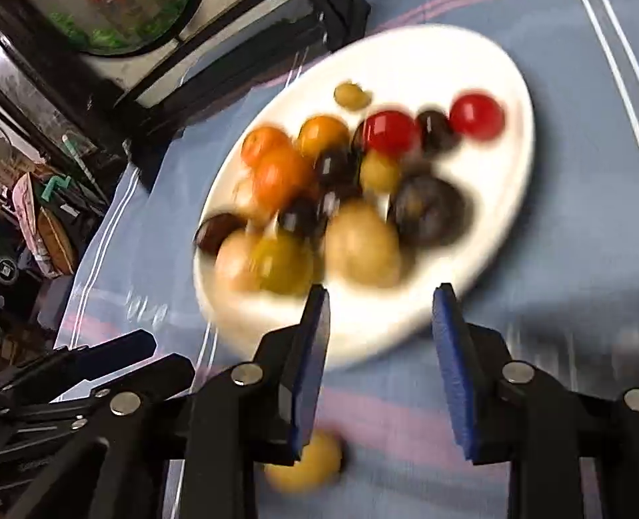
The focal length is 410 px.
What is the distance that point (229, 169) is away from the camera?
0.340m

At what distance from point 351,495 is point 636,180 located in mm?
208

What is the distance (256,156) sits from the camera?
313 millimetres

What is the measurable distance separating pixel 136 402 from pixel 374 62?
0.295m

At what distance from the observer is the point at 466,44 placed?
226mm

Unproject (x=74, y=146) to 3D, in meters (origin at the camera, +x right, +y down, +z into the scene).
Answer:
(-1.094, -0.432, 1.515)

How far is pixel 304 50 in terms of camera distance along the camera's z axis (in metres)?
0.430

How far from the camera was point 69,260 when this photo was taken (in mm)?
1774

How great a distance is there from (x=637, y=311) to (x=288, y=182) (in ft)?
0.696

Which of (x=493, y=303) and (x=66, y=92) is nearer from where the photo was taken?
(x=493, y=303)

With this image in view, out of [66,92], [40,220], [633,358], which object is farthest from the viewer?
[40,220]

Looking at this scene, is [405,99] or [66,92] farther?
[66,92]

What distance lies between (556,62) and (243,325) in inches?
10.01

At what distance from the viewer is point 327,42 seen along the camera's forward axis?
321 millimetres

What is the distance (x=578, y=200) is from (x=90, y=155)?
1820 millimetres

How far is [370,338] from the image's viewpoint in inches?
7.08

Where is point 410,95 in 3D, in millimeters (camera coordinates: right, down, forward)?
(64, -117, 270)

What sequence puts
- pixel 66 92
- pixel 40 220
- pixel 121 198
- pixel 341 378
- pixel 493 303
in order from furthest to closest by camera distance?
pixel 40 220
pixel 66 92
pixel 121 198
pixel 341 378
pixel 493 303

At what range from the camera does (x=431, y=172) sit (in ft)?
0.666

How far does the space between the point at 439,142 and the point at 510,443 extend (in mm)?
191

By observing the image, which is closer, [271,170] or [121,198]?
[271,170]

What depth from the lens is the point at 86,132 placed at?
4.623ft

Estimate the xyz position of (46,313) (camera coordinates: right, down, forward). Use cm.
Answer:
(-148.5, 35.1, 185.0)
